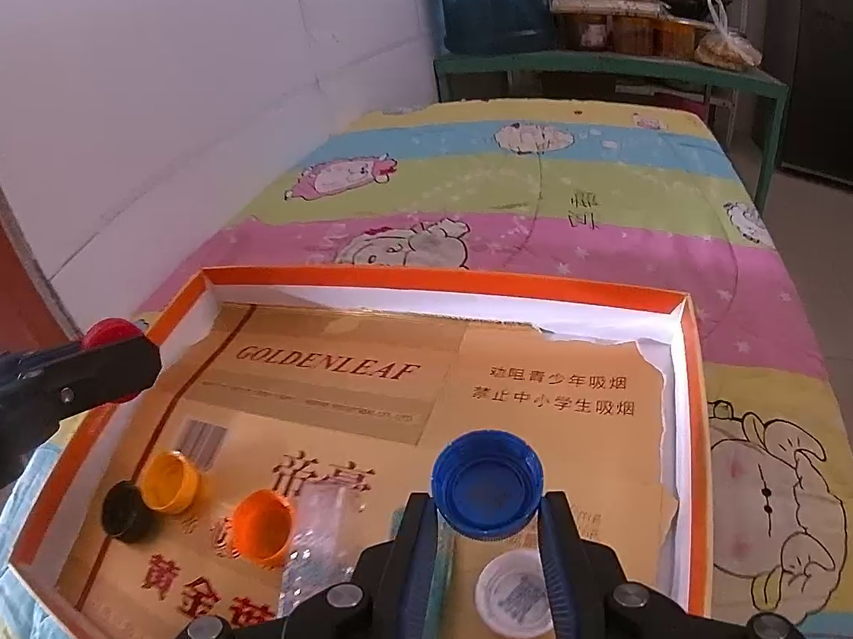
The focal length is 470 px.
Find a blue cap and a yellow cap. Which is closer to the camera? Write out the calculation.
Blue cap: at (487, 489), depth ~ 12.4 cm
Yellow cap: at (172, 479), depth ~ 18.3 cm
Comparison: 12.4 < 18.3
Closer to the camera: blue cap
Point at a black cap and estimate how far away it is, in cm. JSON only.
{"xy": [127, 511], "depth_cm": 16.8}
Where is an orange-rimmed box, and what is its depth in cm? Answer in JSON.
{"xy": [692, 387], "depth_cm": 17.8}
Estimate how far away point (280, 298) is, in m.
0.270
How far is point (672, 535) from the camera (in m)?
0.161
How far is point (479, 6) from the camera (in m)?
0.807
